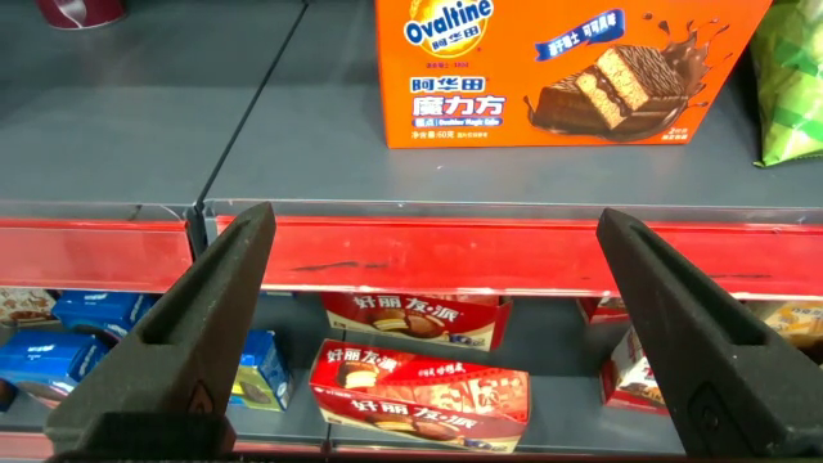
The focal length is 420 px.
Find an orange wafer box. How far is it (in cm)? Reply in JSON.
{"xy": [553, 71], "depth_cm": 21.2}
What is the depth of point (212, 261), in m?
0.09
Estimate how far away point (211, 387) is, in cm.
8.0
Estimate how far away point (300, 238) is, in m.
0.22
